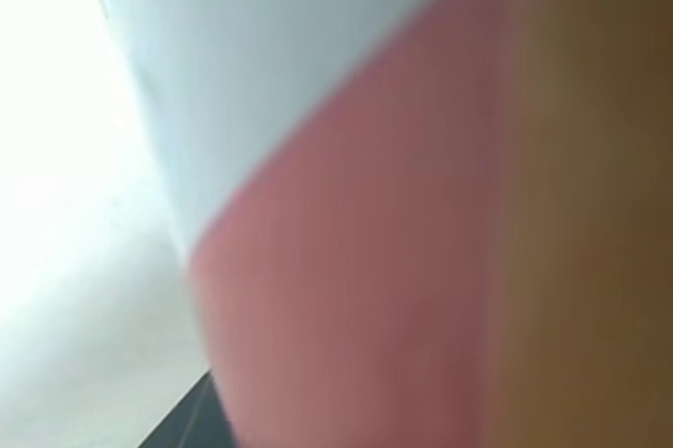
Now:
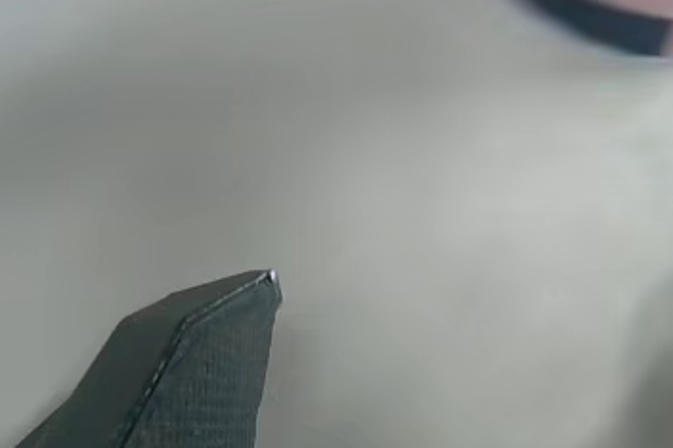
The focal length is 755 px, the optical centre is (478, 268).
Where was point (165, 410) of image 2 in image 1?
on the gripper
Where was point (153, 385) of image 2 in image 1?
on the gripper
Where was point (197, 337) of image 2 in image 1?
on the gripper
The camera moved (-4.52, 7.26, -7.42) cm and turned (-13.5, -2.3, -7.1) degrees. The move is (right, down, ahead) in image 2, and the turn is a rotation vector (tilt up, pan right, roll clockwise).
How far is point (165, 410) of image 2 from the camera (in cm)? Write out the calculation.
Same point in image 1: it moves with the camera, so can't triangulate
Depth by eye ≈ 6.7 cm
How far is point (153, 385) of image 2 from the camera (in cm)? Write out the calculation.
Same point in image 1: it moves with the camera, so can't triangulate
Depth by eye ≈ 6.6 cm
